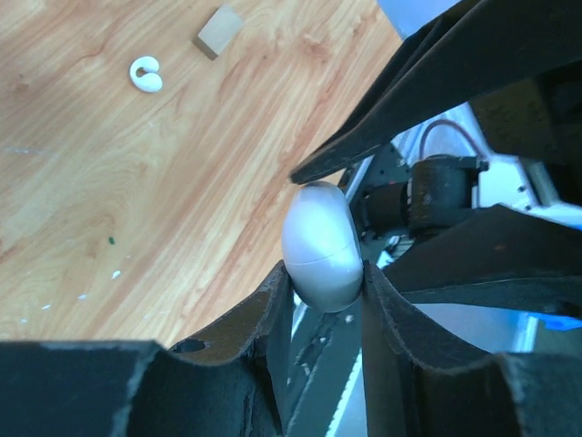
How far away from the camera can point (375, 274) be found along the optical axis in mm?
123

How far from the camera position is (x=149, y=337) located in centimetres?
31.7

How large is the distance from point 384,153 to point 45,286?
0.384m

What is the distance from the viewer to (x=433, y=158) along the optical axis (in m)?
0.379

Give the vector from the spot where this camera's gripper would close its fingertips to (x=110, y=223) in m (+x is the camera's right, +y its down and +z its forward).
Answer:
(-0.148, -0.015, 0.159)

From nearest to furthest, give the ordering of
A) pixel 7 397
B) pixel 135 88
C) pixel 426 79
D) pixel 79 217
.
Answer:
pixel 7 397 < pixel 426 79 < pixel 79 217 < pixel 135 88

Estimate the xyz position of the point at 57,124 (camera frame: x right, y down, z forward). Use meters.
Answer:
(-0.163, -0.066, 0.293)

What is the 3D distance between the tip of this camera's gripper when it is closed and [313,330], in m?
0.285

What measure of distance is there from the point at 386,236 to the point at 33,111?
13.89 inches

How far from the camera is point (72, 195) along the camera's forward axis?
29.5 cm

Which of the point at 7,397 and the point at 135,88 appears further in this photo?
the point at 135,88

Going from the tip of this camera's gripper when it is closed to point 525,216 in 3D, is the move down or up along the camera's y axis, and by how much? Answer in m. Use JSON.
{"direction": "up", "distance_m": 0.020}

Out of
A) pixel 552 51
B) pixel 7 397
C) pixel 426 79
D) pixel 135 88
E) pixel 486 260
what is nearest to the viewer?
pixel 7 397

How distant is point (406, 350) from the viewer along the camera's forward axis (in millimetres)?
70

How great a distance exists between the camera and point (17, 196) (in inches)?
10.86

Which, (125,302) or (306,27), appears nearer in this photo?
(125,302)

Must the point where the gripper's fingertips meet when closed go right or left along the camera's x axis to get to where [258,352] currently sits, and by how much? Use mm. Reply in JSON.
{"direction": "left", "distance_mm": 20}

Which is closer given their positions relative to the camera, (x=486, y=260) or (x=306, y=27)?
(x=486, y=260)

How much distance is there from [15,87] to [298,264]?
0.265 meters

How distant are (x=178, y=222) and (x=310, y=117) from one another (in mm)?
193

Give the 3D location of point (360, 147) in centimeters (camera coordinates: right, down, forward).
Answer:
(2.3, -2.3, 12.9)

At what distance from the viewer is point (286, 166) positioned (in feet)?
1.359

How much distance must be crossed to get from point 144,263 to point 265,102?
197 millimetres

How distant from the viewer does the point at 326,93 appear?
1.502 ft

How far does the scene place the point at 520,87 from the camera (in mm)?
117

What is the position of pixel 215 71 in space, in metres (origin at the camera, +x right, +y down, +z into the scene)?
(-0.069, -0.136, 0.373)

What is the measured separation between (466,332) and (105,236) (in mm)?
542
